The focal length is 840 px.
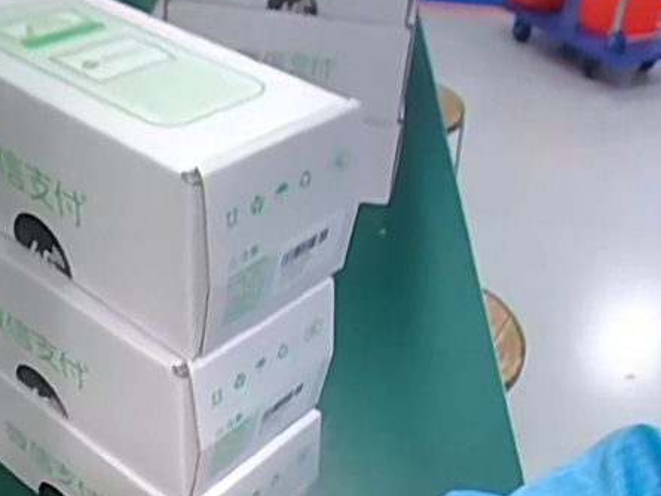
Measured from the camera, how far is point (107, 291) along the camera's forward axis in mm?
318

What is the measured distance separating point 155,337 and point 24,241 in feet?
0.258

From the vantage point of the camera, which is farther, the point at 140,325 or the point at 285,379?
the point at 285,379

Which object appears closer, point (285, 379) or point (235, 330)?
point (235, 330)

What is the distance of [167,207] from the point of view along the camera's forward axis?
269 millimetres

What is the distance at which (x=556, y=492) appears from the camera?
0.385 m

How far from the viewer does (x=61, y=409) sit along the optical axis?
0.370 metres

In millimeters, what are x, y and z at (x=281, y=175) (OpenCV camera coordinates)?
(-17, -24, 286)

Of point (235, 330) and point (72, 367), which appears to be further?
point (72, 367)

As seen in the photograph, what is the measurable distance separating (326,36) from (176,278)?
1.950ft

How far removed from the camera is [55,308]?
33.3cm

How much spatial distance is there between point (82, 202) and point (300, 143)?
0.081m

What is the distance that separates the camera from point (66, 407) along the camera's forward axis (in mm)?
366

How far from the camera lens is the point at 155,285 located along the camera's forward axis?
0.965ft

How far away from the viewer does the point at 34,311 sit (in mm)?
345

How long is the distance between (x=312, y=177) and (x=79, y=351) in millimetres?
120

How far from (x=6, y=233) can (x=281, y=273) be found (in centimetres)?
12.3

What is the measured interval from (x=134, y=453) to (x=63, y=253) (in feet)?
0.287

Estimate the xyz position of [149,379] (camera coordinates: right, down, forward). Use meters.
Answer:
(-0.067, 0.049, 0.307)

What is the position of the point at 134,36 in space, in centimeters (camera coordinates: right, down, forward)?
(-8.0, -8.6, 34.8)

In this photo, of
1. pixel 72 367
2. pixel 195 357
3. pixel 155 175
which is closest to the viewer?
pixel 155 175

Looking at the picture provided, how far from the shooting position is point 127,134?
271 mm

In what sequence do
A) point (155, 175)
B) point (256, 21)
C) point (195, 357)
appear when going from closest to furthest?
point (155, 175) < point (195, 357) < point (256, 21)
